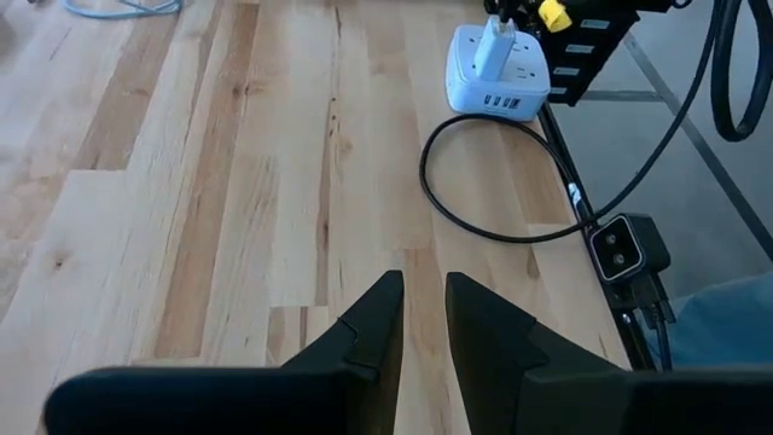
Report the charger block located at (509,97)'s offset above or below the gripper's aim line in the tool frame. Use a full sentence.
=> The TCP, moving up or down in the tool frame to center on the charger block located at (509,97), needs to go 38 millimetres up.
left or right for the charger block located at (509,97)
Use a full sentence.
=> Compared with the jaws, the charger block located at (509,97) is off to the right.
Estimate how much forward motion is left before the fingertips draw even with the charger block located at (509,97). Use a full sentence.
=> Along the gripper's pointing direction, the charger block located at (509,97) lies ahead of the fingertips by 321 millimetres.
